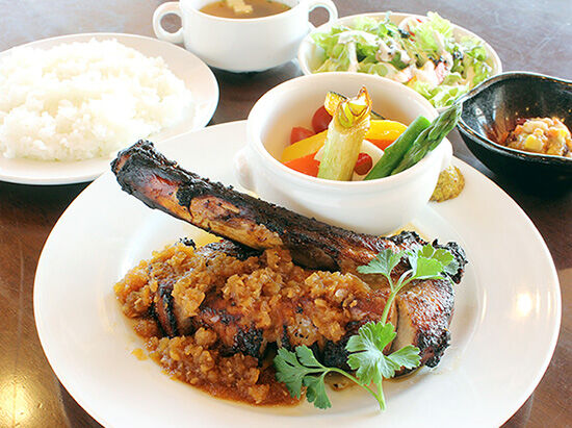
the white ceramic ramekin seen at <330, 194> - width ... 9.9 cm
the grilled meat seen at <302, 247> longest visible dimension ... 18.7 cm
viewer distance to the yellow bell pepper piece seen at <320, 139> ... 47.0 cm
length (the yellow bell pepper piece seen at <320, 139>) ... 6.8 cm
